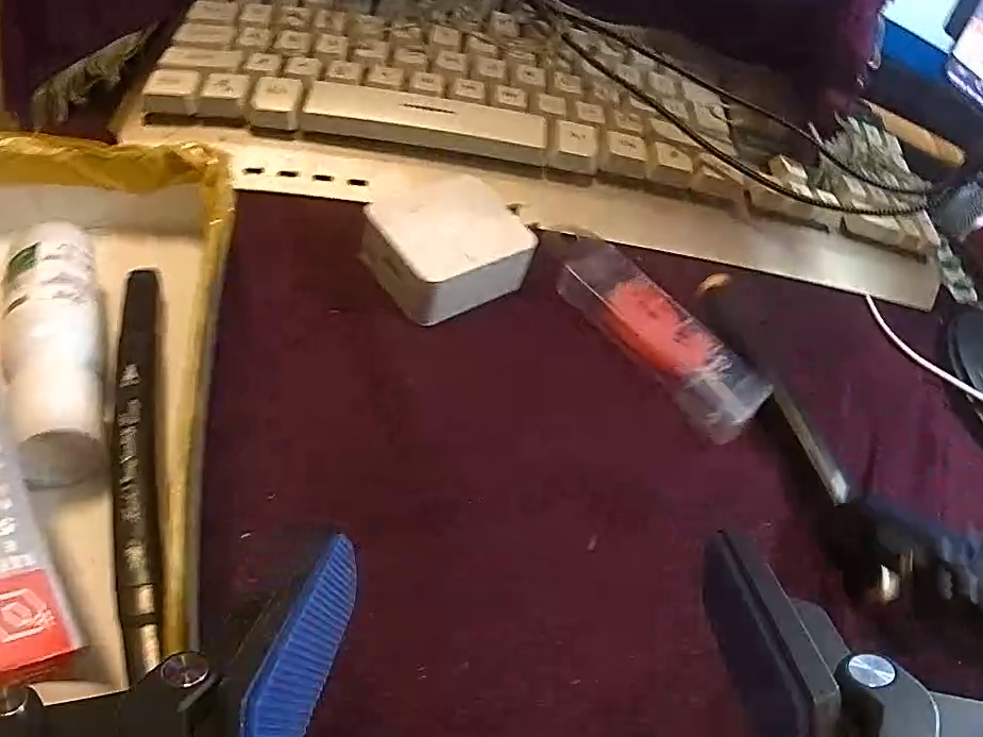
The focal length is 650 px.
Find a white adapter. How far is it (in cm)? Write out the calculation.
Position in the image: (445, 249)
Endpoints: (374, 274), (518, 218)
Span in pixels = √((518 - 374)² + (274 - 218)²) = 155 px
True span ≈ 5.5 cm
Distance = focal length × true span / span in pixels = 650 × 5.5 / 155 = 23.1 cm
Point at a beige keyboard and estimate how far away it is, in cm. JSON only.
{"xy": [334, 86], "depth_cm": 24.9}
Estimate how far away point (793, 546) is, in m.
0.204
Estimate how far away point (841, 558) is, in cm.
20.2
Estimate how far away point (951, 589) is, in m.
0.164
